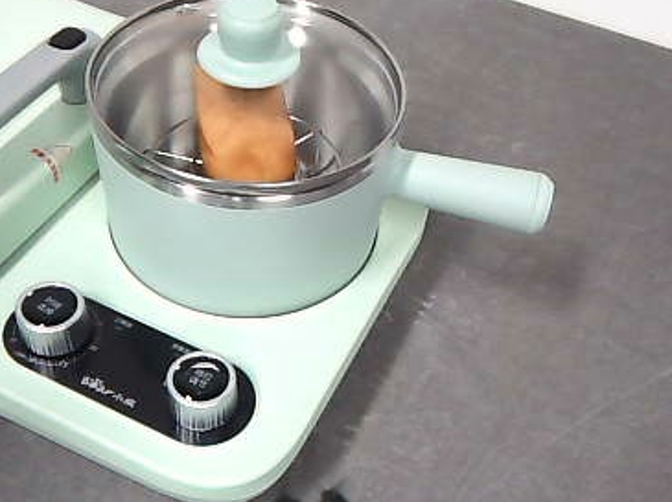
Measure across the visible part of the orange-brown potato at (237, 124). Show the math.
Real size ≈ 4.5 cm
Edge pixels: (199, 124), (289, 124)
Size in the image = 289 − 199 = 90 px
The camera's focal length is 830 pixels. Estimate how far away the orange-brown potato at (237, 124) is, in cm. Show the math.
Distance from the camera = focal length × real size / size in the image = 830 × 4.5 / 90 = 41.5 cm
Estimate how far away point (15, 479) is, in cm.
43.1
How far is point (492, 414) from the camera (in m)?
0.48
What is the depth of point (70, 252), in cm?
45.4
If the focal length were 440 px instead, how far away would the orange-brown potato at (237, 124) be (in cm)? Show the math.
Distance from the camera = focal length × real size / size in the image = 440 × 4.5 / 90 = 22.0 cm
